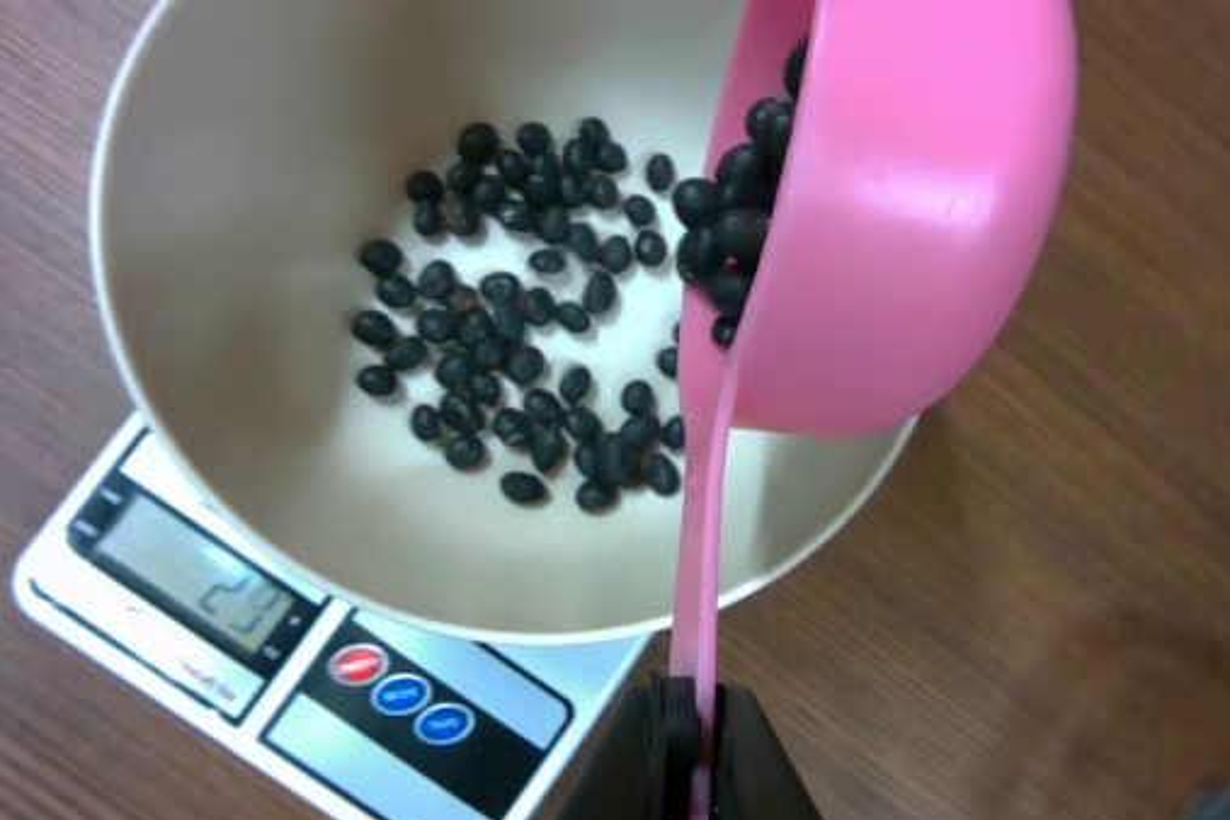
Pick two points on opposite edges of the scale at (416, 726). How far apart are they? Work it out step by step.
Physical size: about 15.2 cm
Edges: (93, 468), (560, 773)
Size in pixels = sqrt((560 - 93)^2 + (773 - 468)^2) = 558 px
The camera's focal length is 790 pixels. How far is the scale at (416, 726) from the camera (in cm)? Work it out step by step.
Depth = focal length * physical size / size in pixels = 790 * 15.2 / 558 = 21.5 cm
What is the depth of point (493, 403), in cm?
21.0
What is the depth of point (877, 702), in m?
0.26
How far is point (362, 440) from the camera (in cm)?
20.0
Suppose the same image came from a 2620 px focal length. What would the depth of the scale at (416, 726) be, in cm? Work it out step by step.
Depth = focal length * physical size / size in pixels = 2620 * 15.2 / 558 = 71.4 cm
